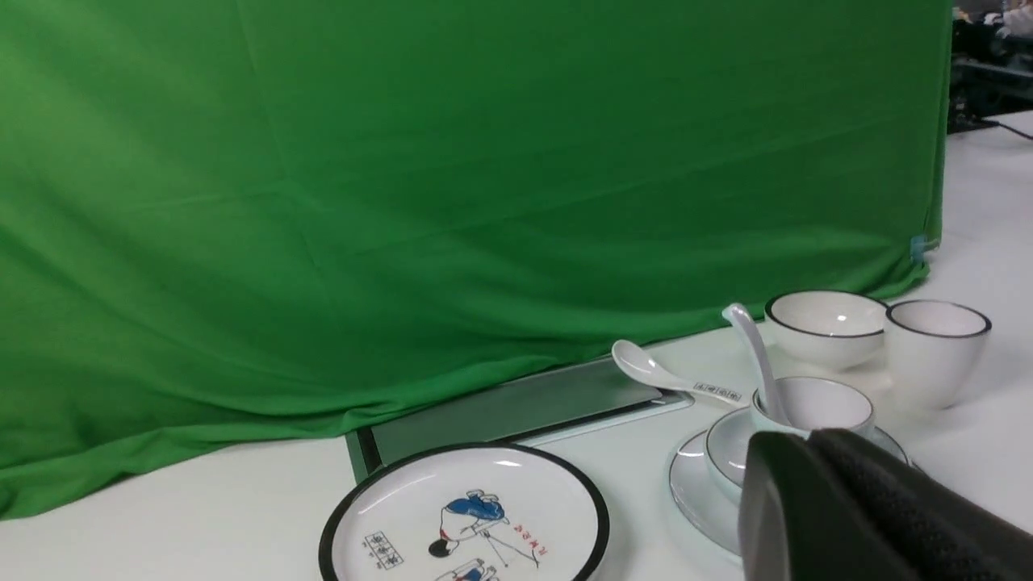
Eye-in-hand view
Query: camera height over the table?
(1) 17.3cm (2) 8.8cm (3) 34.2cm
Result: (3) 34.2cm
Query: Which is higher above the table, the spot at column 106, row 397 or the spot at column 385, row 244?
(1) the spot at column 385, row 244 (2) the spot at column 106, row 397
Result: (1) the spot at column 385, row 244
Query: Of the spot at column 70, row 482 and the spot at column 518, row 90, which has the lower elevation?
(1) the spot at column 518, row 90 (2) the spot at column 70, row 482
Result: (2) the spot at column 70, row 482
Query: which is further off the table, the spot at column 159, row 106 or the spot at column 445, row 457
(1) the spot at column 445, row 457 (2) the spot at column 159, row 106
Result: (2) the spot at column 159, row 106
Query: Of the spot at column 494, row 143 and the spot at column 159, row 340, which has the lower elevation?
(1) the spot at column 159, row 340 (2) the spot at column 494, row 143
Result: (1) the spot at column 159, row 340
